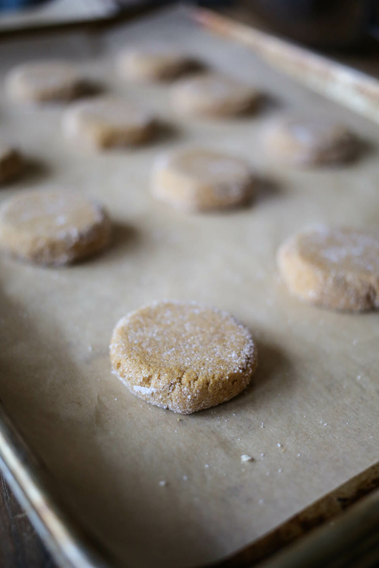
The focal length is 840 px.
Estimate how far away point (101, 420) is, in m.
0.296
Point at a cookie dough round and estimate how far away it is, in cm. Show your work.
Pixel: (182, 355)
Endpoints: (110, 347), (256, 363)
Size in the image = √((256 - 110)² + (363 - 347)²) = 147 px
True size ≈ 5.5 cm
Depth = focal length · true size / size in the image = 840 · 5.5 / 147 = 31.4 cm
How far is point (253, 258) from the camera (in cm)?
39.0
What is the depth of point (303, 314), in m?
0.356
